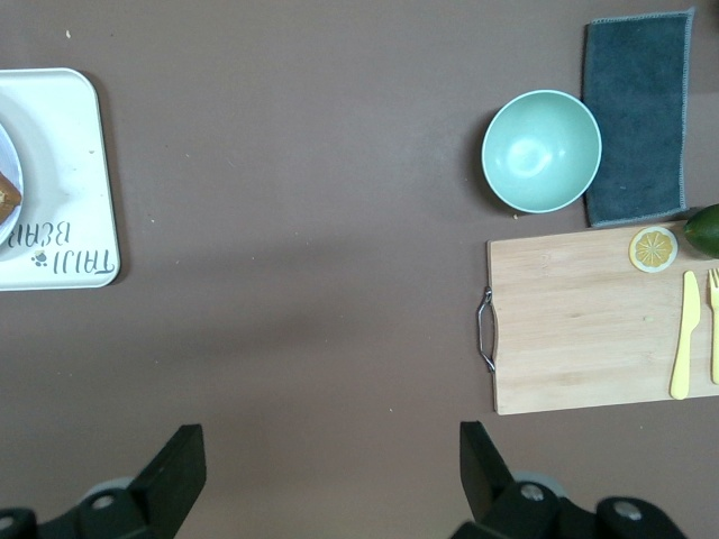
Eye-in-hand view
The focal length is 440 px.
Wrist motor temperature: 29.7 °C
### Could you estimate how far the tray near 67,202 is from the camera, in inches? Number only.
21.4

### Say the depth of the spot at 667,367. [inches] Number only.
22.3

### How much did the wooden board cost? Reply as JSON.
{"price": null, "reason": "The photo can't show what the board cost."}

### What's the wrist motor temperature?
29.7 °C

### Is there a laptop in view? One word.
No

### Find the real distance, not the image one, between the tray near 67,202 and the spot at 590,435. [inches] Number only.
29.7

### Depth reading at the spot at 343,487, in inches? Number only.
24.1

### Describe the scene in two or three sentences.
A brownish-grey surface holds a white tray with a plate on the left, and a mint-green bowl beside a dark blue cloth on the right. Below them is a wooden board with a metal handle, carrying a lemon slice, a yellow knife and fork, and a dark green fruit or vegetable. Two black gripper fingers show at the bottom edge.

